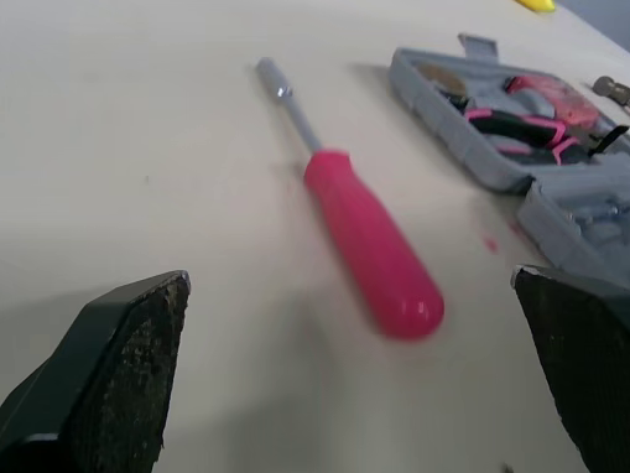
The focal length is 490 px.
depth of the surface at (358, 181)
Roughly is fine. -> The surface at (358, 181) appears at a camera distance of 19 centimetres.
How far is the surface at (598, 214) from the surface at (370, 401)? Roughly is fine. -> Going straight from the surface at (598, 214) to the surface at (370, 401) covers 20 centimetres.
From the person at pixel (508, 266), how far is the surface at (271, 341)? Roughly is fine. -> I can't tell, because I don't see any person.
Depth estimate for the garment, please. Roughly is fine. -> I'd need a view that shows the garment, and this one doesn't.
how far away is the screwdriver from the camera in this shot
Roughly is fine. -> The distance from the camera to the screwdriver is 17 centimetres.
